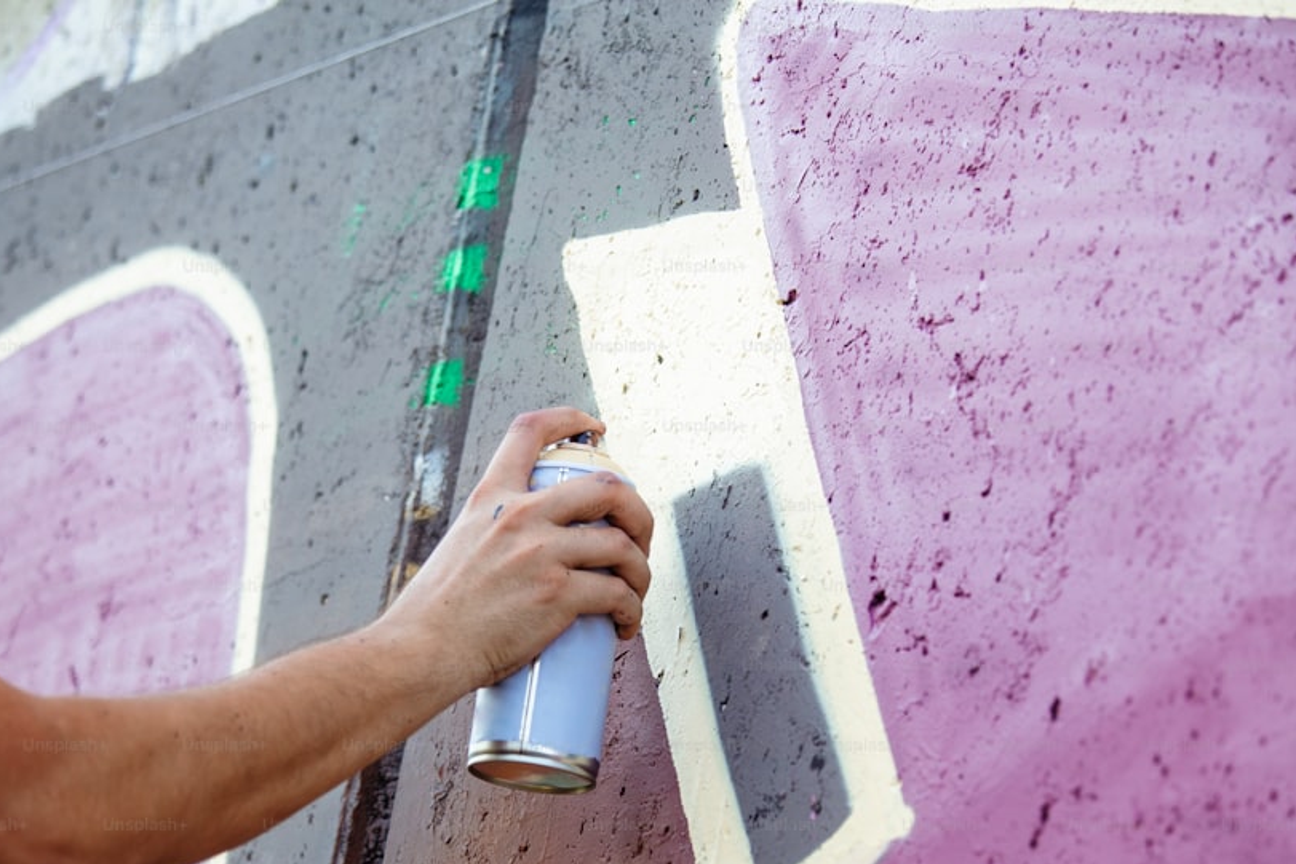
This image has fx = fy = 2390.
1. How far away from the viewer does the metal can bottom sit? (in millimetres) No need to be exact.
About 1184 mm.
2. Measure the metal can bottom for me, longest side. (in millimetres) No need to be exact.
About 65 mm.
